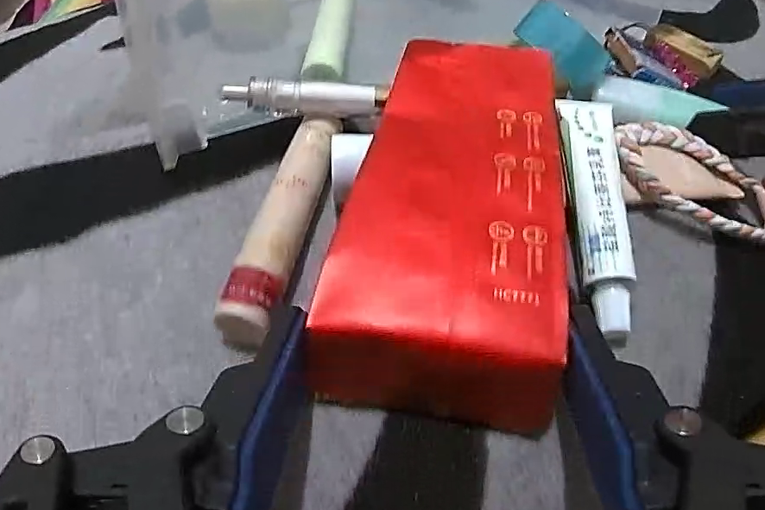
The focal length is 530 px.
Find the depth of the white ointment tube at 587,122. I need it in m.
~0.17 m.
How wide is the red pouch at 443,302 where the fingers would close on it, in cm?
~5 cm.
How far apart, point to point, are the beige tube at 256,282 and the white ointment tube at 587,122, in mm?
~112 mm.
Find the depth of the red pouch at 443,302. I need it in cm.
~11 cm.
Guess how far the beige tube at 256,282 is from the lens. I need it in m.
~0.12 m.
